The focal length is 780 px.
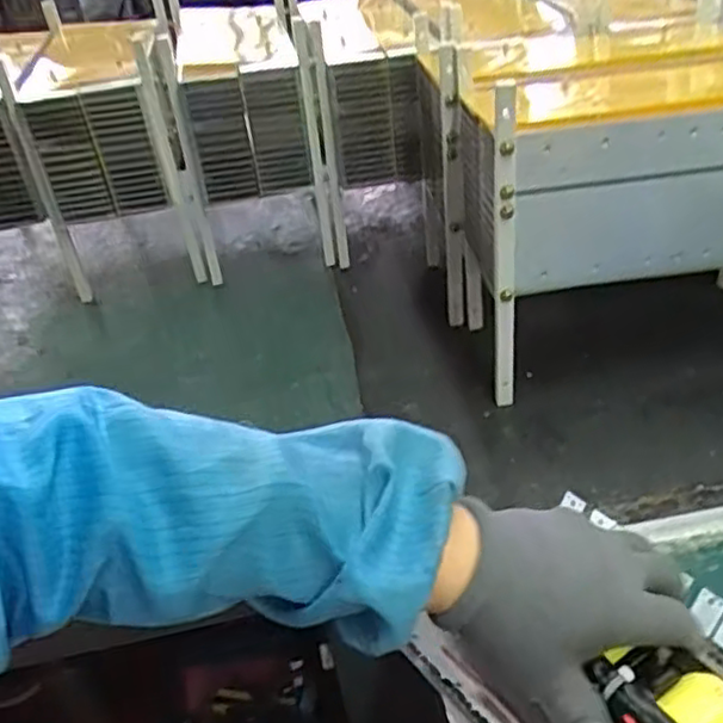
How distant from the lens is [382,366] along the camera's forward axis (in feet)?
2.33

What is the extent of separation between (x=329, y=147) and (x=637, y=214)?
14.95 inches

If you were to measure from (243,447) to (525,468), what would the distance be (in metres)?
0.30

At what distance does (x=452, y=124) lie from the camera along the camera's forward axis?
0.65 m

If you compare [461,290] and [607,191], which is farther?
[461,290]

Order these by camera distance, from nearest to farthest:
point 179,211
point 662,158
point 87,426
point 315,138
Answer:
point 87,426, point 662,158, point 315,138, point 179,211

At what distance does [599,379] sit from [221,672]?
2.078 ft

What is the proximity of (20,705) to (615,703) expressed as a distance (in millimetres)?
907

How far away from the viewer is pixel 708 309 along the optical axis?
2.467 ft

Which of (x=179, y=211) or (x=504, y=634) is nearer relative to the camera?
(x=504, y=634)

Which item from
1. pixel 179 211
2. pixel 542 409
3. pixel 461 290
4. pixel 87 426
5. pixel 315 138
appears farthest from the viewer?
pixel 179 211

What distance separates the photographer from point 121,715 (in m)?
0.99

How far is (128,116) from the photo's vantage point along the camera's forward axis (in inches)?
30.58

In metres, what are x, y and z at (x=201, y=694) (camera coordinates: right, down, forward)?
(-0.202, 0.422, 0.981)

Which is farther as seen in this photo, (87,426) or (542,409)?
(542,409)

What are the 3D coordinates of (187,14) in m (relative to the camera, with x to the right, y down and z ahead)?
(-0.211, -0.423, 0.990)

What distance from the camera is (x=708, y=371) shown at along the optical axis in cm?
65.2

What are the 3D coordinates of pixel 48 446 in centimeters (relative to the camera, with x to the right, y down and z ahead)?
(-12.0, 3.3, 30.5)

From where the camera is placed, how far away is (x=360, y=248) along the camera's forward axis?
0.92m

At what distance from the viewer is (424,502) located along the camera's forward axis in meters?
0.34

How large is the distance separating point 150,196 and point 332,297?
0.21 meters

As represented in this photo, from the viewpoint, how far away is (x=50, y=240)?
1039 mm

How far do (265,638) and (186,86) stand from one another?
2.149ft
